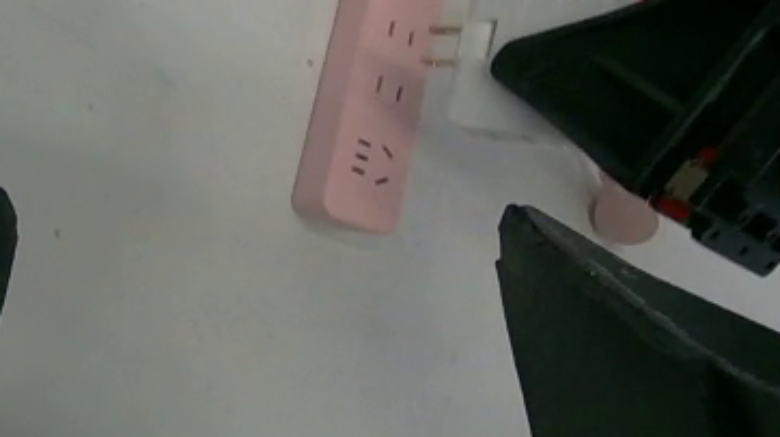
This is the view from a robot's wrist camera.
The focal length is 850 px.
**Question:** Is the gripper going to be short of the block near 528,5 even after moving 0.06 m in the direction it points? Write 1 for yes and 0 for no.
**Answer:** 1

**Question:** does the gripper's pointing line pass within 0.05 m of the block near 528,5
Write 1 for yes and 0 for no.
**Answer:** 0

